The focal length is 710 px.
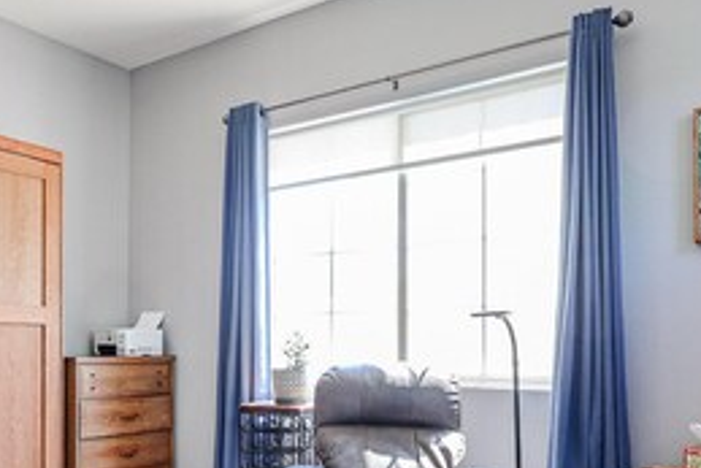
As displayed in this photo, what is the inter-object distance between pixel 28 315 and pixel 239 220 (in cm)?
132

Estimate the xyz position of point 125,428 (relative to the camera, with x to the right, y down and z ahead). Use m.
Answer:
(-1.37, 1.18, 3.99)

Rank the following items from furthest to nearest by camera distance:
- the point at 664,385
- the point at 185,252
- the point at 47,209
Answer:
the point at 185,252, the point at 47,209, the point at 664,385

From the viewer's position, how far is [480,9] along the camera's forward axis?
374 cm

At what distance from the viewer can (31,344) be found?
11.6 feet

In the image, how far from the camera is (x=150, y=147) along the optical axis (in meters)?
4.81

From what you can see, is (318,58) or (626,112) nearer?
(626,112)

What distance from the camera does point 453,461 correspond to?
117 inches

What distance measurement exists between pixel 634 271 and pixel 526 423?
2.65ft

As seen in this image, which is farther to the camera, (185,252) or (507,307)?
(185,252)

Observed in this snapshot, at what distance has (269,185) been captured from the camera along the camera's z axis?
14.0ft

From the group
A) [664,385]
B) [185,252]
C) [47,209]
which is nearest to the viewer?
[664,385]

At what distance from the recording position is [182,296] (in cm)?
450

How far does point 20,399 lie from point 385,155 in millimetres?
2354

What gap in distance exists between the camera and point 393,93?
392 cm

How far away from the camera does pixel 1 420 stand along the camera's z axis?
10.8 feet

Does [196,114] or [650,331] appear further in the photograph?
[196,114]

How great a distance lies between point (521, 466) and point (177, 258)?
2481 millimetres

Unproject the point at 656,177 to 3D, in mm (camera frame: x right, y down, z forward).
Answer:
(1223, -196, 3239)

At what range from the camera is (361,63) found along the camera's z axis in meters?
4.05

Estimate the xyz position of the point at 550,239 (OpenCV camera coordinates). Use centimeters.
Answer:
(89, 6, 349)

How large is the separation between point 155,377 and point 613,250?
2666 millimetres

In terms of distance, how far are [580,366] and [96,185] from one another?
3180 millimetres
